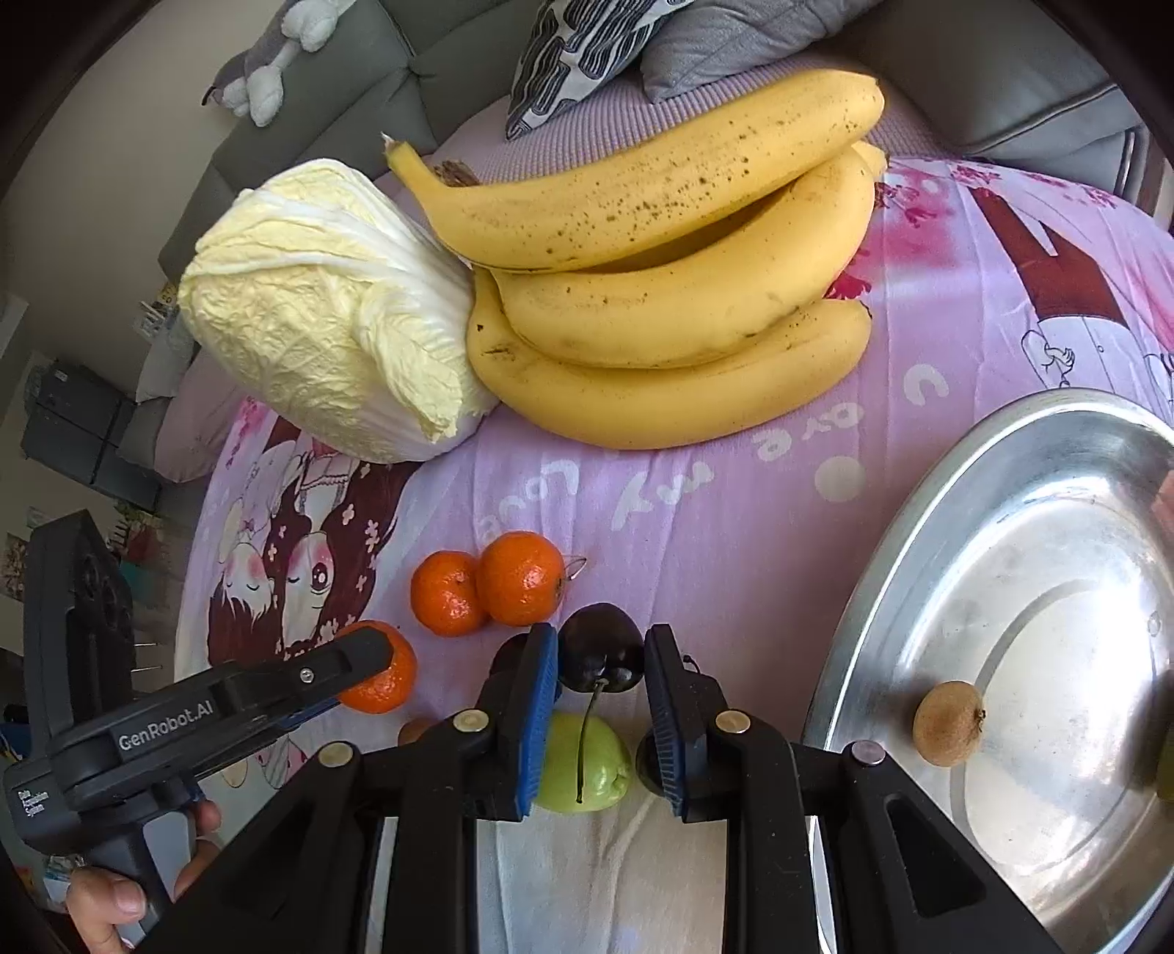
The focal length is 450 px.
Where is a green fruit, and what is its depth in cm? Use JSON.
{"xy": [593, 770], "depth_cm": 13.1}
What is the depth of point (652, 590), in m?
0.167
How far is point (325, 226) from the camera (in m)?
0.105
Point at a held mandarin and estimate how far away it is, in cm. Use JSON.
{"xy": [382, 682], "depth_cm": 15.7}
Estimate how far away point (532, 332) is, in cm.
15.3
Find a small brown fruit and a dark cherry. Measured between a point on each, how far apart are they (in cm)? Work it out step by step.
Small brown fruit: pixel (948, 722), depth ≈ 9.0 cm
Dark cherry: pixel (600, 657), depth ≈ 12.3 cm
Difference in the image plane ≈ 10.3 cm
Depth difference = 12.3 − 9.0 = 3.3 cm
Straight-line distance = √(difference in the image plane² + depth difference²) = √(10.3² + 3.3²) = 10.8 cm
